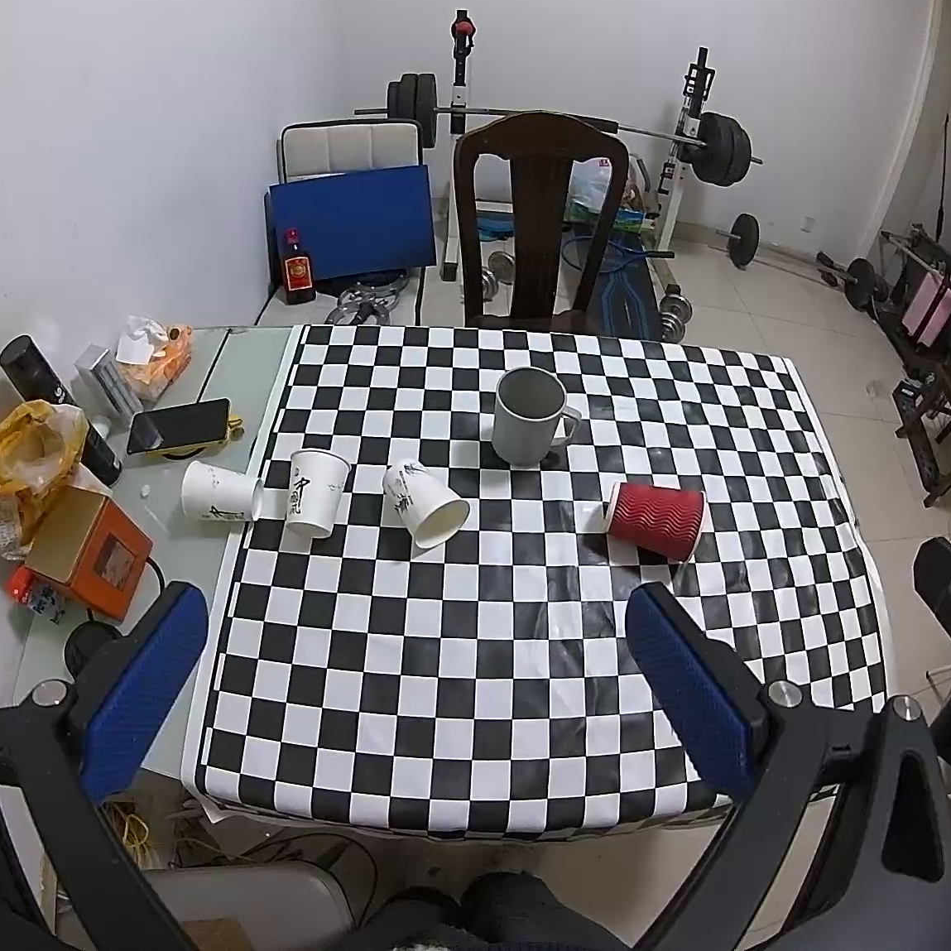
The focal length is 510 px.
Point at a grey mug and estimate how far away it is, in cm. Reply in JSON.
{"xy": [531, 396], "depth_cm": 62.7}
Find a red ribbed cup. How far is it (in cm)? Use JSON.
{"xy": [660, 519], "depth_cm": 51.7}
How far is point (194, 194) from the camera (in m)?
0.889
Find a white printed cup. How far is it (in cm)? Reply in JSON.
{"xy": [425, 504], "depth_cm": 54.4}
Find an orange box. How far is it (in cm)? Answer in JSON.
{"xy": [89, 549], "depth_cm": 46.6}
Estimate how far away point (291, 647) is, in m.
0.513
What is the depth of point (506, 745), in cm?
44.0
